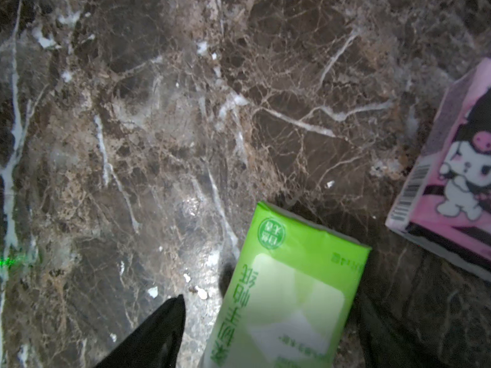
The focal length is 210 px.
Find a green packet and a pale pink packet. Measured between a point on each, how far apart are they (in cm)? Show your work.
Green packet: at (288, 298), depth ≈ 8.5 cm
Pale pink packet: at (481, 206), depth ≈ 7.7 cm
Offset in the image plane ≈ 7.9 cm
Depth offset = 8.5 - 7.7 = 0.8 cm
Straight-line distance = √(offset in the image plane² + depth offset²) = √(7.9² + 0.8²) = 7.9 cm
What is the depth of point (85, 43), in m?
0.153
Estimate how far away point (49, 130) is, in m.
0.151
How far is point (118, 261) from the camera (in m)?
0.132
